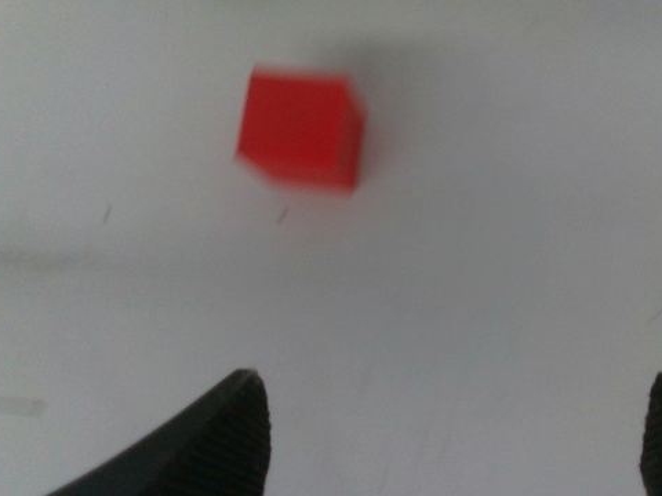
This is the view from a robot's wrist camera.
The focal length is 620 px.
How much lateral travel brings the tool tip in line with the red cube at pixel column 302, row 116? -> Close to 0.065 m left.
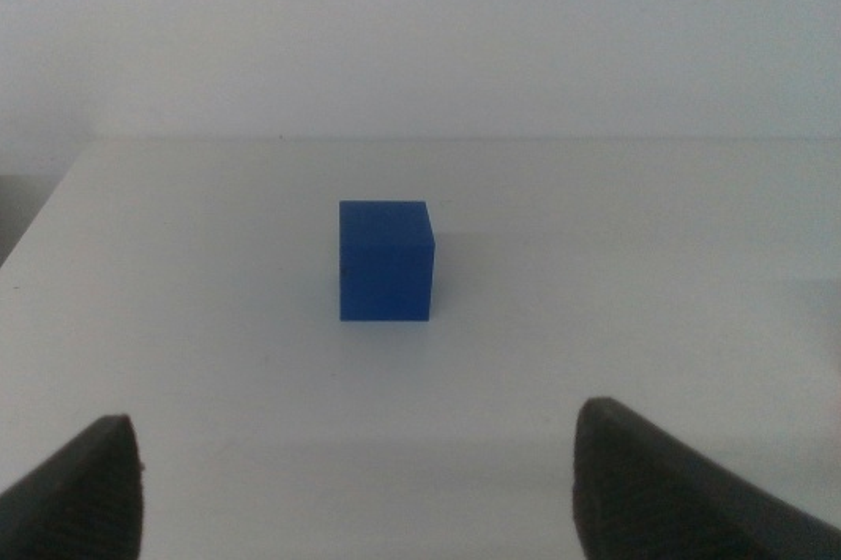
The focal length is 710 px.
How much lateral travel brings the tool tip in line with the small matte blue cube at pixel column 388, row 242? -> Close to 0.021 m right.
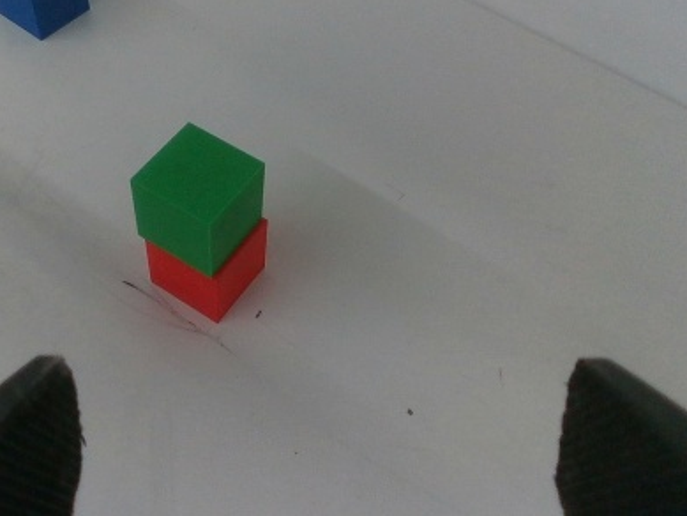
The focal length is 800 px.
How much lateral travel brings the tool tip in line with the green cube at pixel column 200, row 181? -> Close to 0.049 m left.
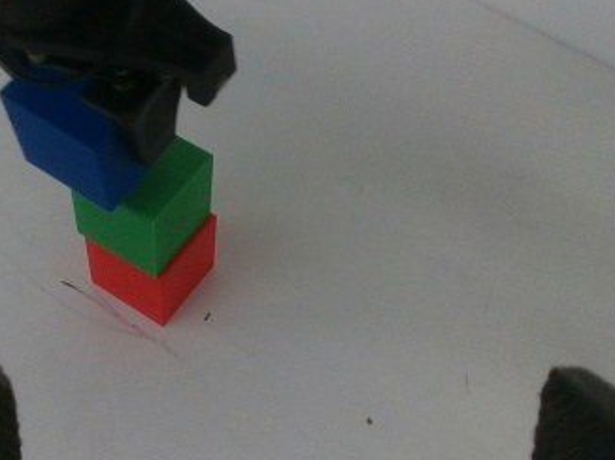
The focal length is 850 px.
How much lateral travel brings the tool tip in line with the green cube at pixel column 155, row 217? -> Close to 0.044 m left.
